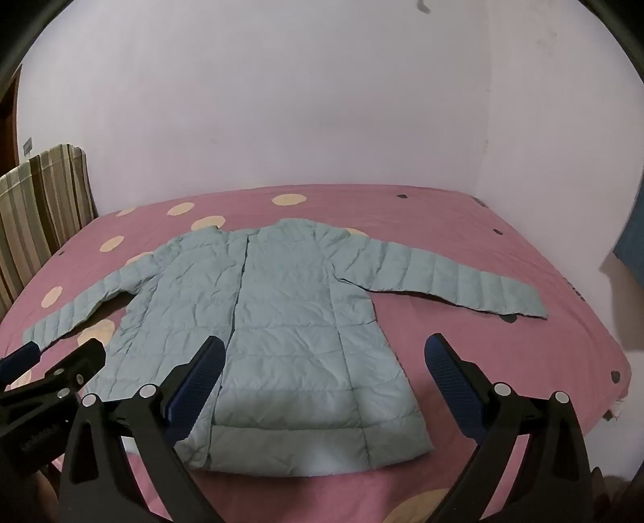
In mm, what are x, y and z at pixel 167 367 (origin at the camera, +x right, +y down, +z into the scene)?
(-213, 129, 264)

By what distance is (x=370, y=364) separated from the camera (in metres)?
0.29

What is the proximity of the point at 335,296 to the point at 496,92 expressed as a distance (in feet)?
3.35

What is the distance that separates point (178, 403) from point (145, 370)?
0.960 feet

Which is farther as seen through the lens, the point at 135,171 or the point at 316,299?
the point at 135,171

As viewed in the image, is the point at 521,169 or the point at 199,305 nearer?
the point at 199,305

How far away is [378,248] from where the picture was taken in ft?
1.69

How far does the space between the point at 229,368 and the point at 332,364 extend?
0.13 meters

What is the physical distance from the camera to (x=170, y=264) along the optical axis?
1.528 feet

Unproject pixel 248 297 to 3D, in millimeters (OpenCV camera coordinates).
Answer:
(-129, 44, 389)

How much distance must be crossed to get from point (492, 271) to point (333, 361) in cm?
41.2

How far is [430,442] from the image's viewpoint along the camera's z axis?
0.20m

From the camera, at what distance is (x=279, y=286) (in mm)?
416

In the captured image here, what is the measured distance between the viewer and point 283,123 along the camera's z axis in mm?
765

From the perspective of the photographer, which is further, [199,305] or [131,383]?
[199,305]

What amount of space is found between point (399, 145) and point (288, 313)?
2.556 feet

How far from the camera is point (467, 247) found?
54.8 centimetres

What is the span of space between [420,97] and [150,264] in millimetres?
1006

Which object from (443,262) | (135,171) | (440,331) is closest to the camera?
(440,331)

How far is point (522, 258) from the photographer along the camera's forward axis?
0.51m

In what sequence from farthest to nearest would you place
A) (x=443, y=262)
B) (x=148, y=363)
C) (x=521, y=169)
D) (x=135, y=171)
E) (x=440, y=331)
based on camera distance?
(x=135, y=171), (x=521, y=169), (x=443, y=262), (x=440, y=331), (x=148, y=363)

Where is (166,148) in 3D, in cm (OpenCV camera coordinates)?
(-64.9, -49.5, 76.0)

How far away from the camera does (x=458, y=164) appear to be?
0.86 metres
